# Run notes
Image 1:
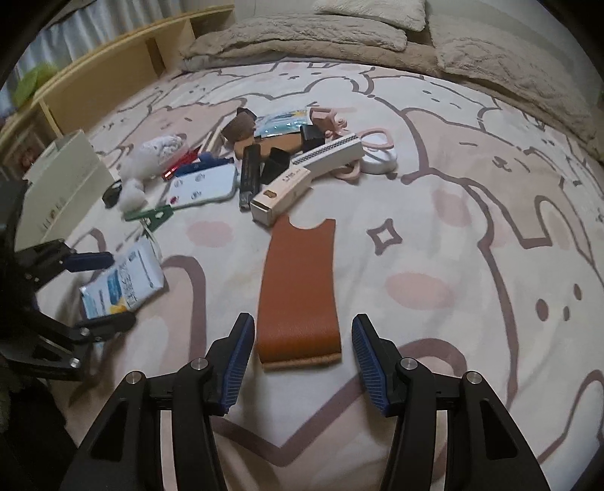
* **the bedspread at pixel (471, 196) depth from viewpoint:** 186 mm
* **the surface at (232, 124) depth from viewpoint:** 247 mm
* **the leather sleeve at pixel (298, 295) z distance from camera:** 134 mm
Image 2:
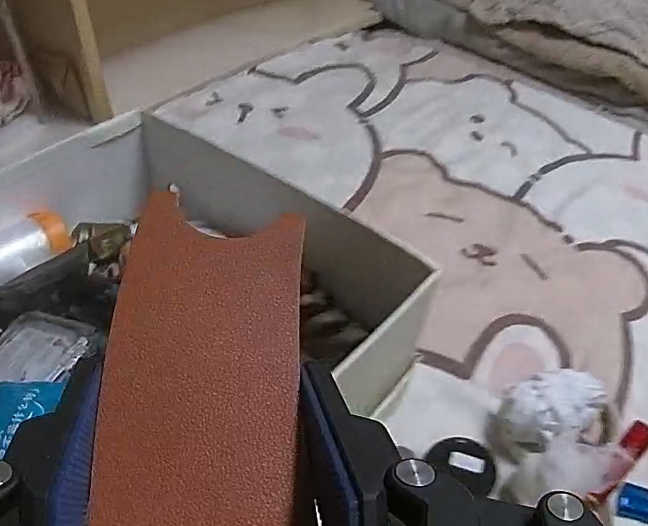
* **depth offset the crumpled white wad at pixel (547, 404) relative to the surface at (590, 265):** -161 mm
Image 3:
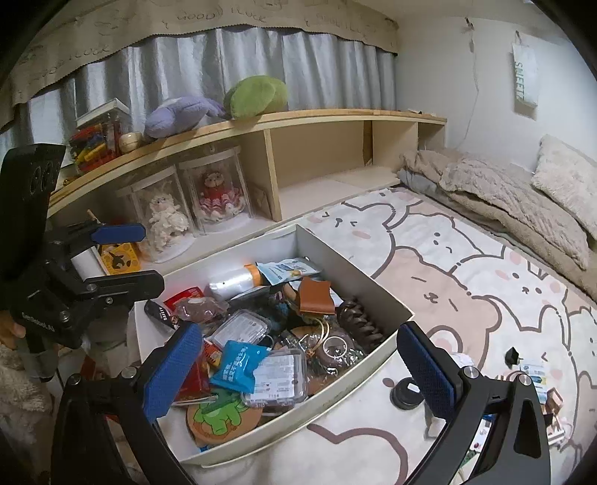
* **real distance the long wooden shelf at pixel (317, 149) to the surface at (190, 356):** 929 mm
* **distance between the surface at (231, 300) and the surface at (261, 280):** 82 mm
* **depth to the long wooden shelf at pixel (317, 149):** 874 mm
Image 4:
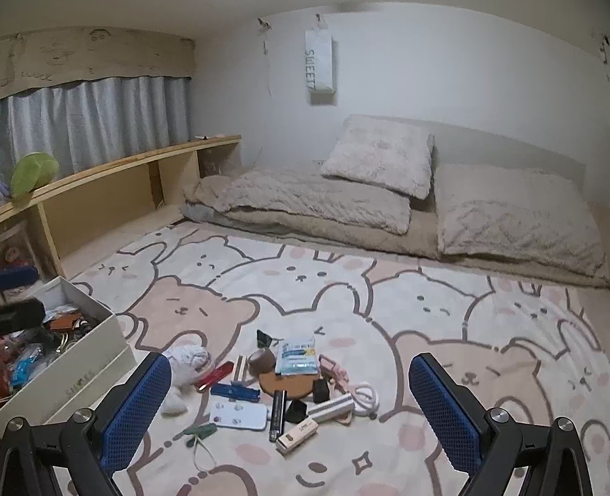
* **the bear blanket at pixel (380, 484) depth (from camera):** 242 mm
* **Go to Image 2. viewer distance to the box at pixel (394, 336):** 249 mm
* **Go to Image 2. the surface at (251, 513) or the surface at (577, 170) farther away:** The surface at (577, 170)
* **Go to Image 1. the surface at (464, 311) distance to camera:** 129 mm
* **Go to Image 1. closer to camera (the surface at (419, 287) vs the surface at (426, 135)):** The surface at (419, 287)
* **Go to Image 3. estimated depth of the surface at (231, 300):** 307 mm
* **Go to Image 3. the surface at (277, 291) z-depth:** 350 mm
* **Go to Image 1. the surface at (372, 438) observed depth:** 97 mm
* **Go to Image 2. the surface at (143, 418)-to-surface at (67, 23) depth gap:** 367 mm
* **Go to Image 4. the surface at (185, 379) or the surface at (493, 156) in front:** The surface at (185, 379)
